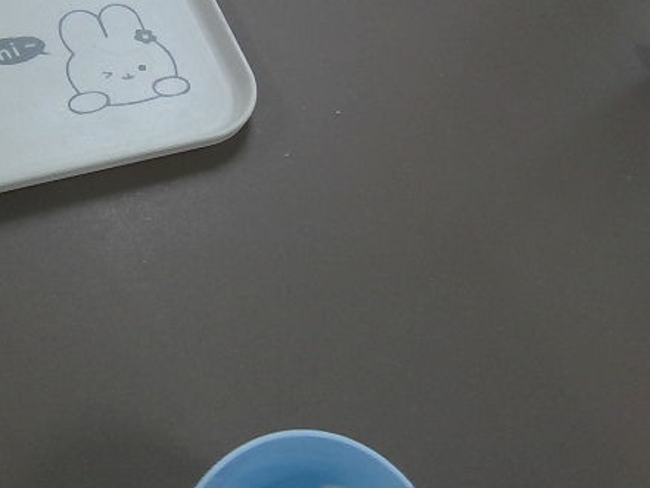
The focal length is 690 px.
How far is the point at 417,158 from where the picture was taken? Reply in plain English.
The point at 417,158 sits 361 mm from the camera.

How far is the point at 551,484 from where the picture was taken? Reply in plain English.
The point at 551,484 sits 301 mm from the camera.

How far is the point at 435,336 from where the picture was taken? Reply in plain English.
The point at 435,336 sits 316 mm from the camera.

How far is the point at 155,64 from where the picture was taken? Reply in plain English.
The point at 155,64 sits 336 mm from the camera.

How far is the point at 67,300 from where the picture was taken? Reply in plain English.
The point at 67,300 sits 271 mm from the camera.

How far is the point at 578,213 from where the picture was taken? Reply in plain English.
The point at 578,213 sits 377 mm from the camera.

